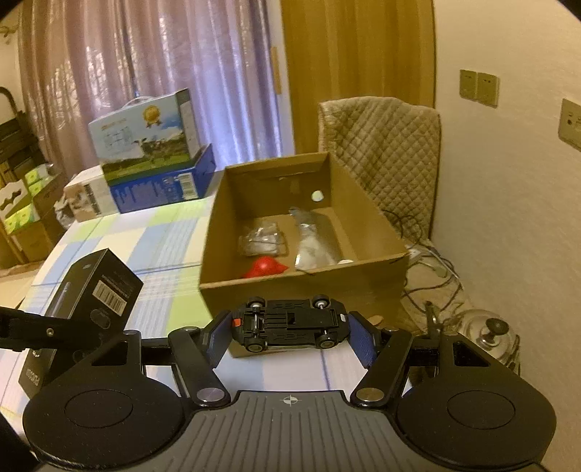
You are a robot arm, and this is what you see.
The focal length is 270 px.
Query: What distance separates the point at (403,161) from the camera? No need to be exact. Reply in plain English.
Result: Close to 0.81 m.
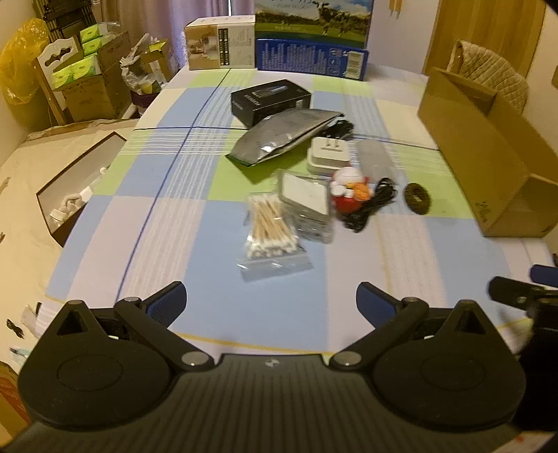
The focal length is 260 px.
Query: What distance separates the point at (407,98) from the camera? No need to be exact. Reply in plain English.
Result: Close to 0.55 m.
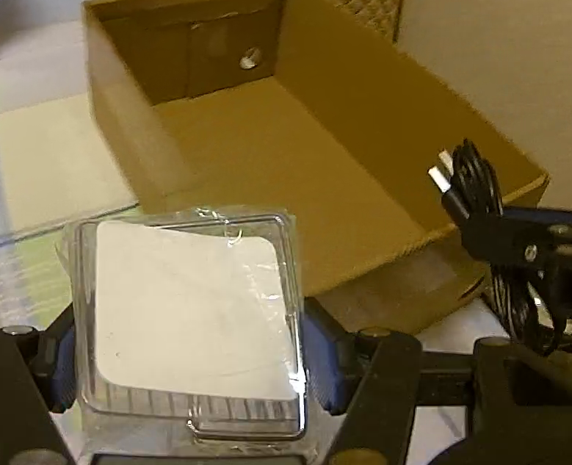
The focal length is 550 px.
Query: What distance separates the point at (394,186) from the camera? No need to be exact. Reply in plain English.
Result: Close to 0.49 m.
